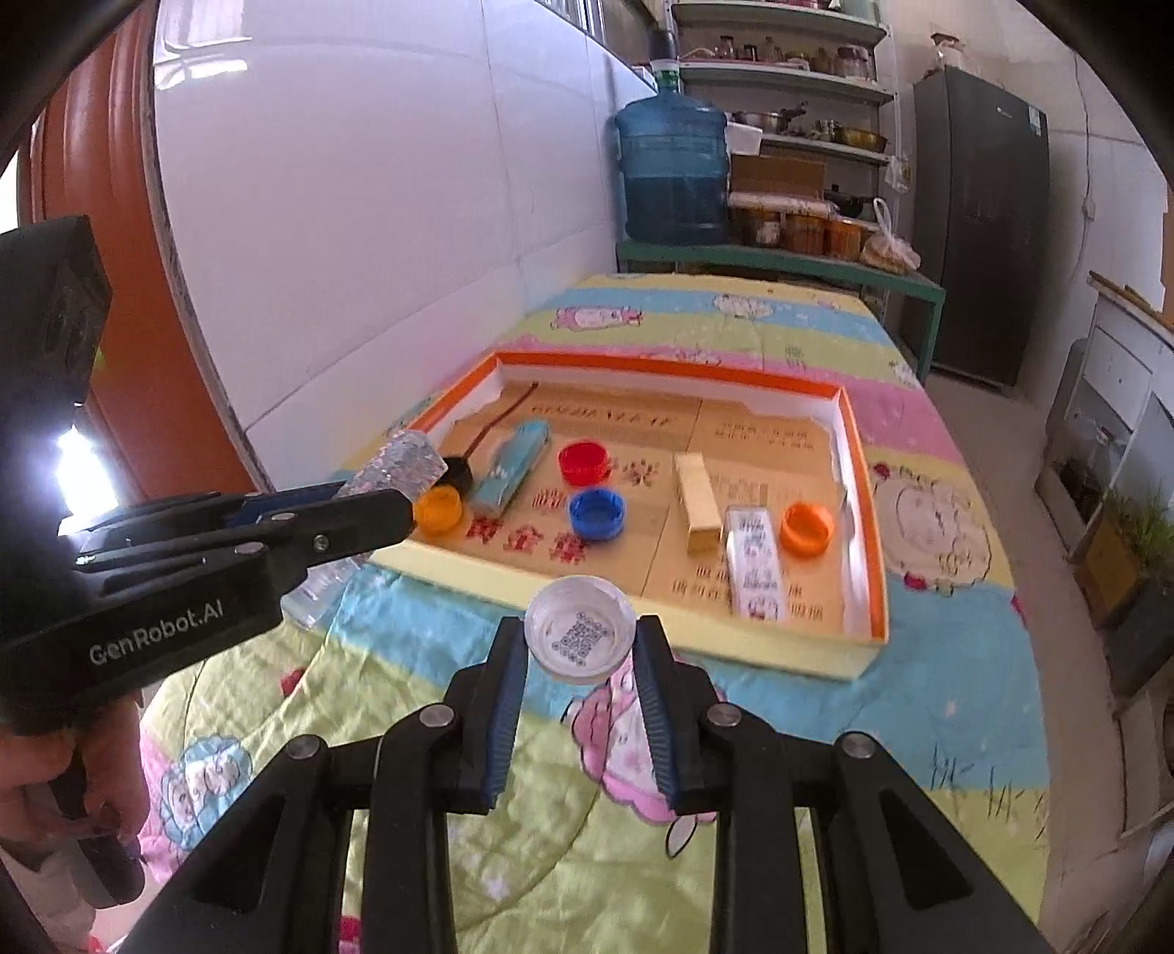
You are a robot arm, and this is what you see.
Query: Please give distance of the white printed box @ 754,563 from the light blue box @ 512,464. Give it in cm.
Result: About 15.8 cm apart.
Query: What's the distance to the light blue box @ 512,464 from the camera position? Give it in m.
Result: The camera is 0.282 m from the light blue box @ 512,464.
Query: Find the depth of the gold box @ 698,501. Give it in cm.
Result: The depth is 23.5 cm.
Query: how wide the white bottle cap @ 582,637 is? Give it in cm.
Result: Maybe 3.1 cm.
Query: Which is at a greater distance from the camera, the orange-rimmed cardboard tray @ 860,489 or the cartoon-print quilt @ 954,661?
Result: The orange-rimmed cardboard tray is deeper.
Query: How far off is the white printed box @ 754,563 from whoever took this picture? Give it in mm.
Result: That's 207 mm.
